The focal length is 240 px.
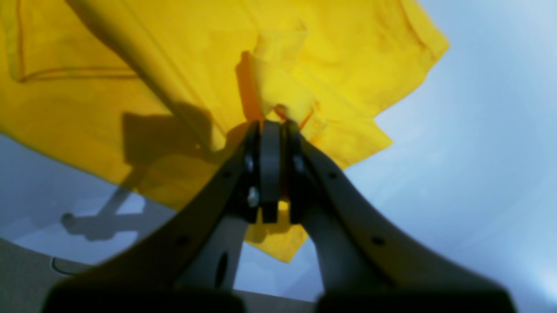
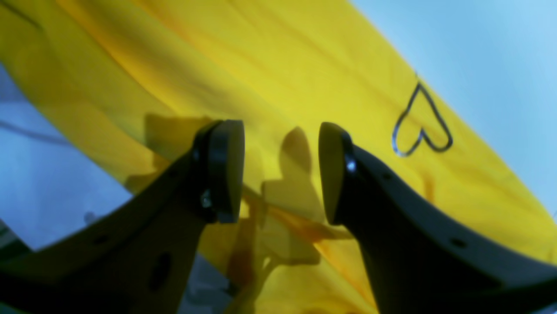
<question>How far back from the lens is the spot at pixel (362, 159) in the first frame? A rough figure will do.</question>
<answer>Roughly 19cm.</answer>
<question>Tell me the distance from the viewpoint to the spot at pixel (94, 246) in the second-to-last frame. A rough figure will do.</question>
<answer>17cm or so.</answer>
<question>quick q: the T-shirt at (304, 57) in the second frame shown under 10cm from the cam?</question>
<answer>Nope.</answer>
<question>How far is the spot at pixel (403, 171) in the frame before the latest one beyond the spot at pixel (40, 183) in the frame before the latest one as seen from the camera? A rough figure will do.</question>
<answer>Close to 7cm.</answer>
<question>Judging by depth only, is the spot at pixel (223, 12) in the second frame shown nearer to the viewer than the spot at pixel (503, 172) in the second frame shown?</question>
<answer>Yep.</answer>
